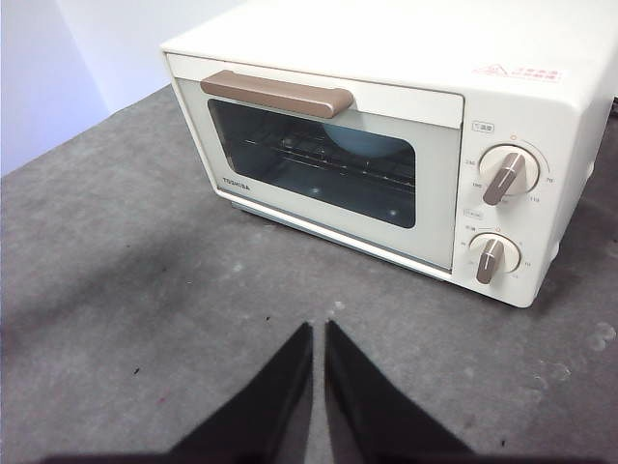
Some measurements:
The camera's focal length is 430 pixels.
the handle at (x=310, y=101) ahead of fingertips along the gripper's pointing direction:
21.6 centimeters
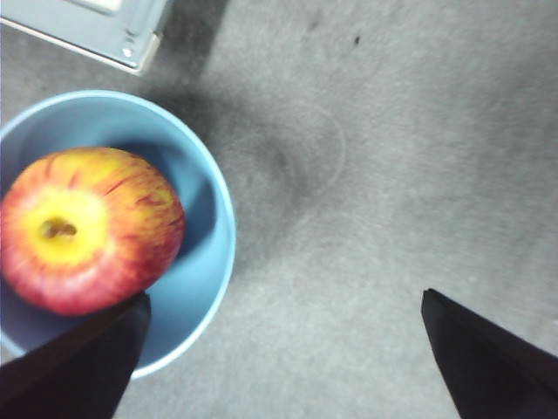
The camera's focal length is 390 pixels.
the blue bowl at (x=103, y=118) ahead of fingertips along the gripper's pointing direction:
8.2 centimeters
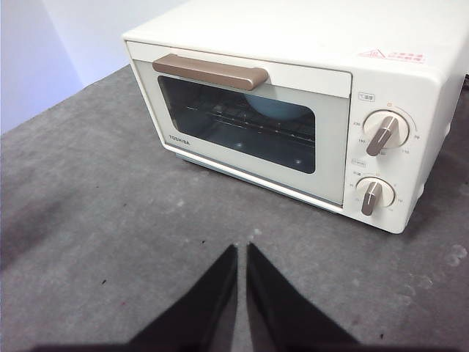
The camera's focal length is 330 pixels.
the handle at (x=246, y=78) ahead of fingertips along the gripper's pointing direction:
20.8 centimeters
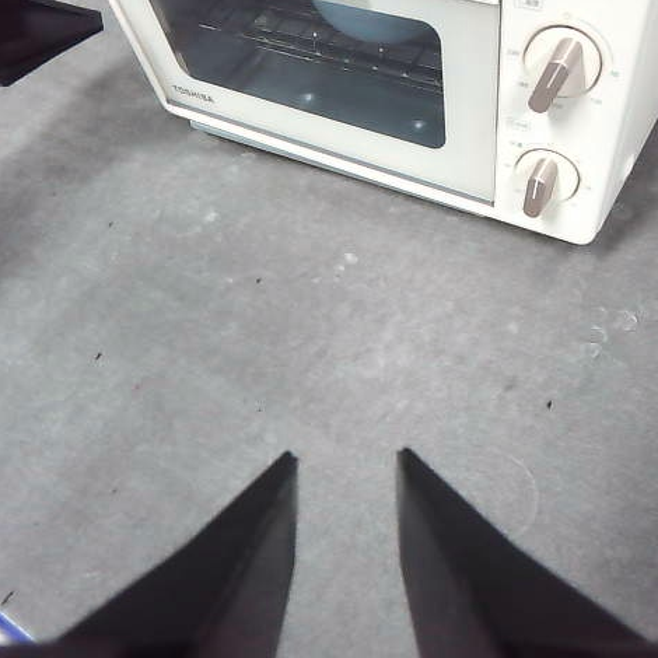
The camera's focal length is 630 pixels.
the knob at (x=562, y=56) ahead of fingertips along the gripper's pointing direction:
20.0 centimeters
